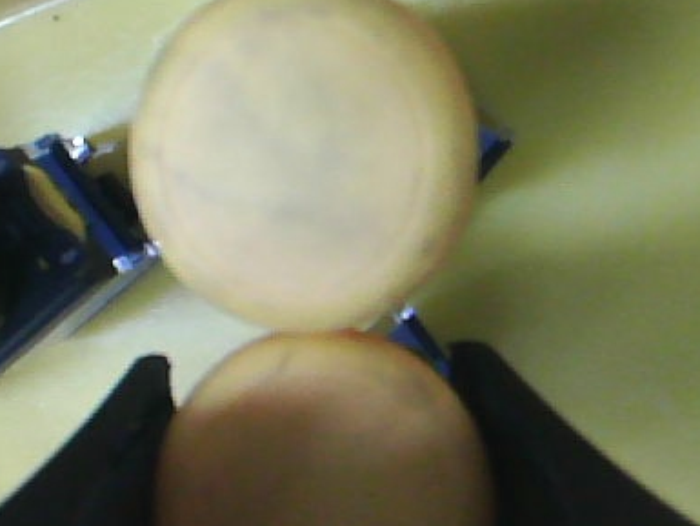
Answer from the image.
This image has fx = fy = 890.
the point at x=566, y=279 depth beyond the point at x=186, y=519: 78 mm
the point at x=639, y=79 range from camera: 161 mm
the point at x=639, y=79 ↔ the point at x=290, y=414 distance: 102 mm
